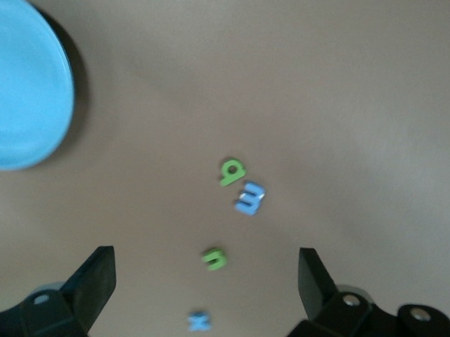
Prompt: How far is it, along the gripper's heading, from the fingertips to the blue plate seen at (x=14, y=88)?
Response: 19.8 centimetres

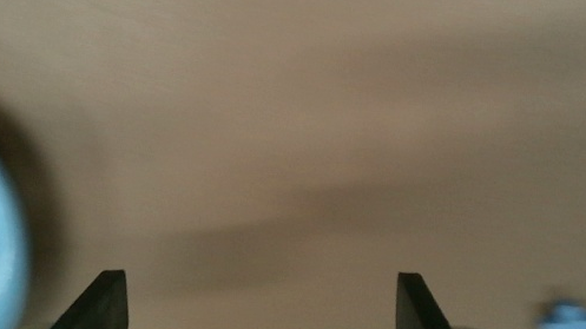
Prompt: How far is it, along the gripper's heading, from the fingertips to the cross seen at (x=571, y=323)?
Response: 7.4 centimetres

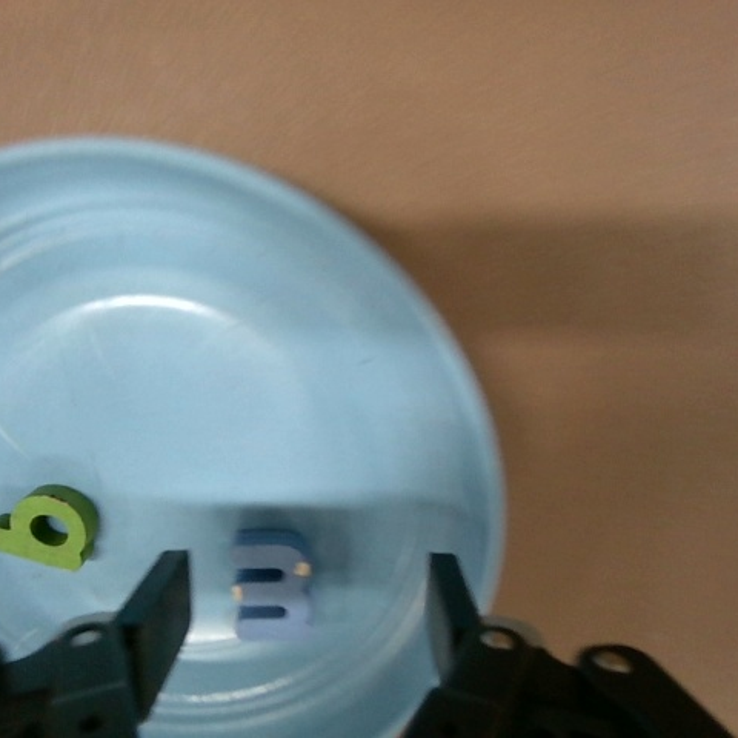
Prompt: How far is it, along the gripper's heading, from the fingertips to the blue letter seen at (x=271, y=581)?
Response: 1.4 centimetres

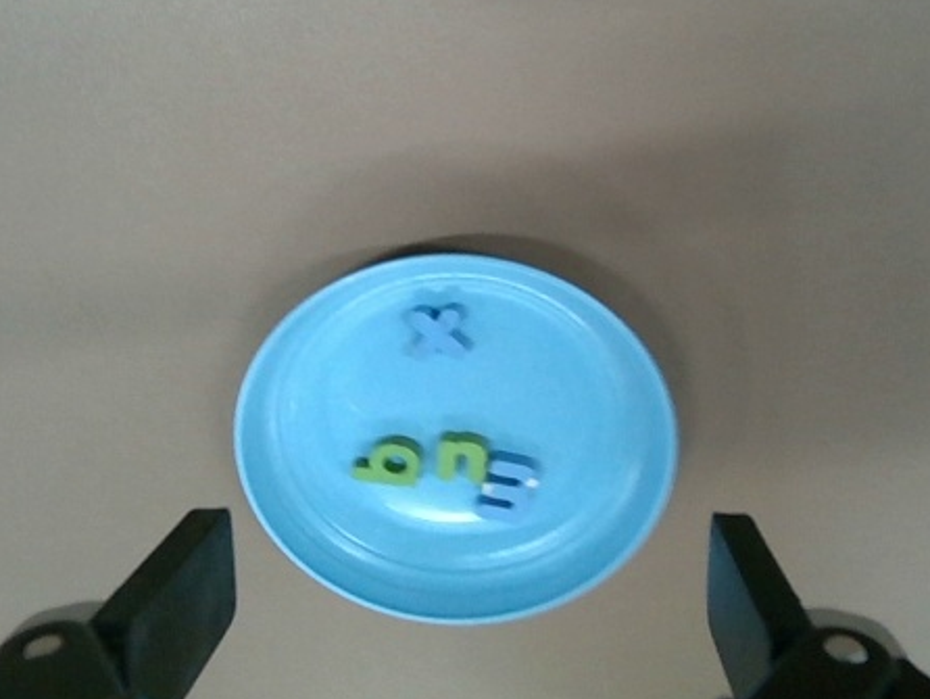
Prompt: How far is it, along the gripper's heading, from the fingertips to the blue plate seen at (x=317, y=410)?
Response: 21.5 centimetres

